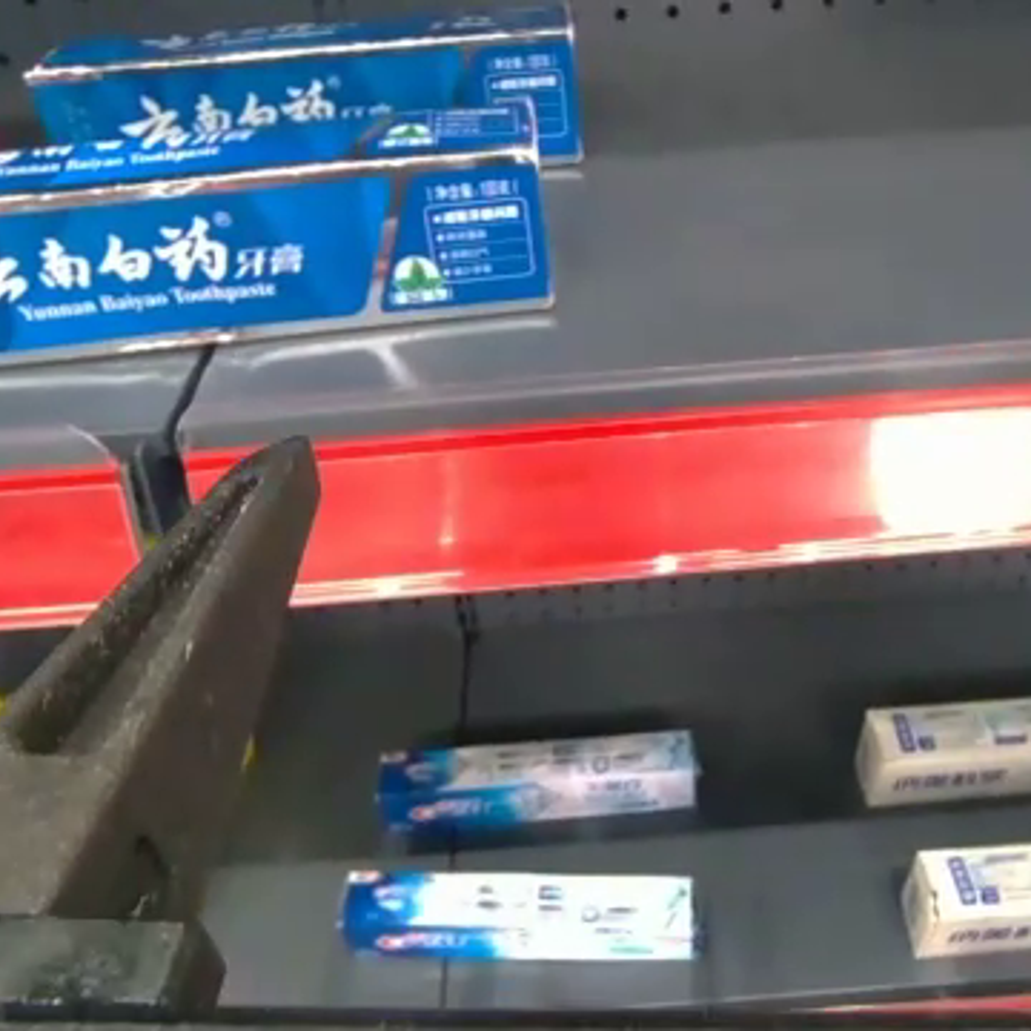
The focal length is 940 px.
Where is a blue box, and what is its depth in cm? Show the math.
Pixel: (488, 786)
Edges: (378, 795), (698, 770)
Apparent size = sqrt((698 - 378)^2 + (795 - 770)^2) = 321 px
True size: about 21.0 cm
Distance = focal length * true size / apparent size = 940 * 21.0 / 321 = 61.5 cm
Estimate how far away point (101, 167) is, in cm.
23.3
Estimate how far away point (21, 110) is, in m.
0.349
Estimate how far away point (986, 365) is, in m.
0.234
